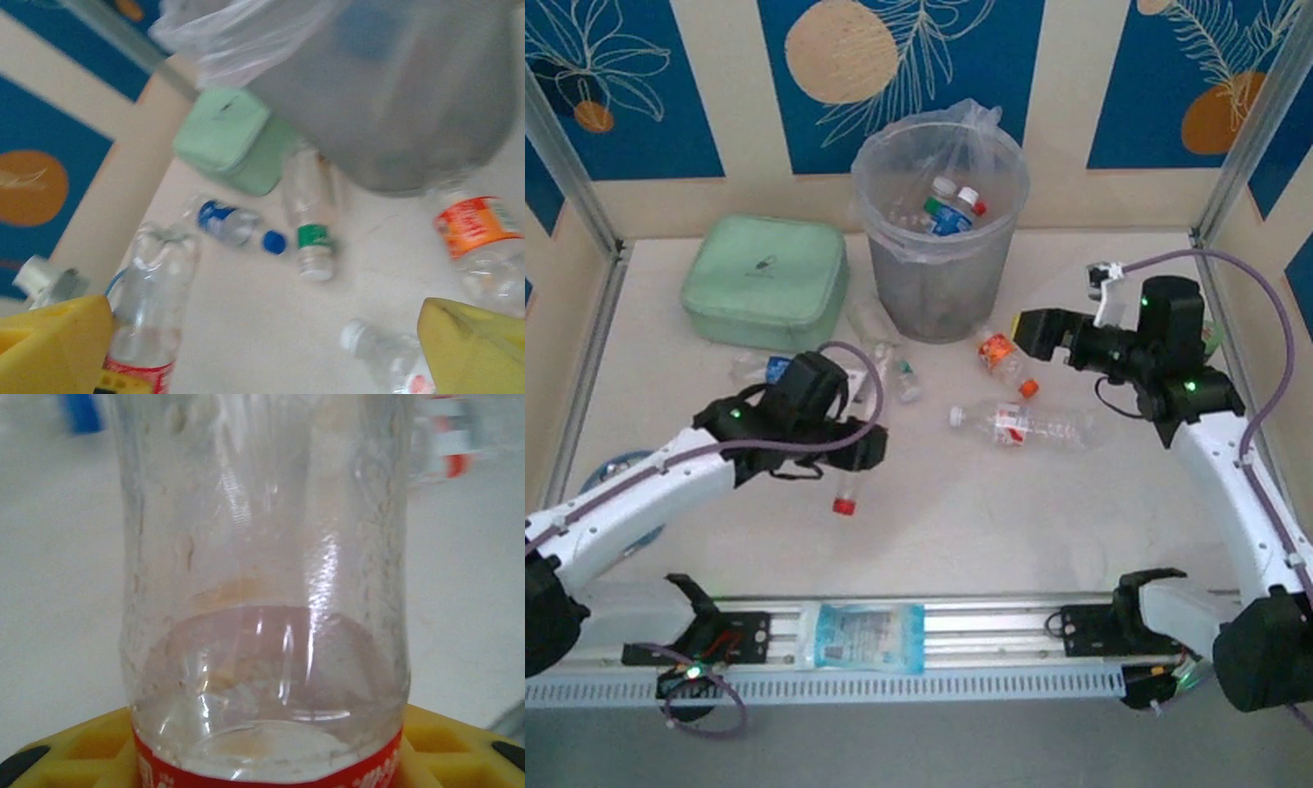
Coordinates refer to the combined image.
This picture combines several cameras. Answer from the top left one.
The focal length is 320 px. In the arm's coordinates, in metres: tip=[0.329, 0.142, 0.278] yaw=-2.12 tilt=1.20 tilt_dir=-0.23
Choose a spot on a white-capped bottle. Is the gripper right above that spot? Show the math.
White-capped bottle: pixel (386, 349)
Where the gripper would land: (465, 387)
Error right in the picture: about -0.050 m
Error up in the picture: about 0.029 m
Picture right, in the arm's axes = (cos(yaw), sin(yaw)) = (cos(-2.12), sin(-2.12)) = (-0.522, -0.853)
Picture up, in the arm's axes = (-sin(yaw), cos(yaw)) = (0.853, -0.522)
Move = error right * picture right + error up * picture up = -0.050 * (-0.522, -0.853) + 0.029 * (0.853, -0.522) = (0.051, 0.028) m
New position = tip + move = (0.329, 0.142) + (0.051, 0.028) = (0.380, 0.170) m
Distance to move = sqrt(0.051^2 + 0.028^2) = 0.058 m
Lined up (within 0.02 m)? 0.058 >= 0.02, so no
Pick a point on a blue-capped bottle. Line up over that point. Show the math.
Blue-capped bottle: pixel (234, 225)
Where the gripper would land: (465, 387)
Error right in the picture: about -0.231 m
Error up in the picture: about 0.214 m
Picture right, in the arm's axes = (cos(yaw), sin(yaw)) = (cos(-2.12), sin(-2.12)) = (-0.522, -0.853)
Picture up, in the arm's axes = (-sin(yaw), cos(yaw)) = (0.853, -0.522)
Move = error right * picture right + error up * picture up = -0.231 * (-0.522, -0.853) + 0.214 * (0.853, -0.522) = (0.303, 0.085) m
New position = tip + move = (0.329, 0.142) + (0.303, 0.085) = (0.632, 0.227) m
Distance to move = sqrt(0.303^2 + 0.085^2) = 0.315 m
Lined up before the move (within 0.02 m)? 0.315 >= 0.02, so no
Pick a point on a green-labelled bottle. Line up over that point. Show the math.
Green-labelled bottle: pixel (312, 222)
Where the gripper would land: (465, 387)
Error right in the picture: about -0.101 m
Error up in the picture: about 0.173 m
Picture right, in the arm's axes = (cos(yaw), sin(yaw)) = (cos(-2.12), sin(-2.12)) = (-0.522, -0.853)
Picture up, in the arm's axes = (-sin(yaw), cos(yaw)) = (0.853, -0.522)
Move = error right * picture right + error up * picture up = -0.101 * (-0.522, -0.853) + 0.173 * (0.853, -0.522) = (0.200, -0.004) m
New position = tip + move = (0.329, 0.142) + (0.200, -0.004) = (0.529, 0.138) m
Distance to move = sqrt(0.200^2 + (-0.004)^2) = 0.200 m
Lined up before the move (within 0.02 m)? 0.200 >= 0.02, so no
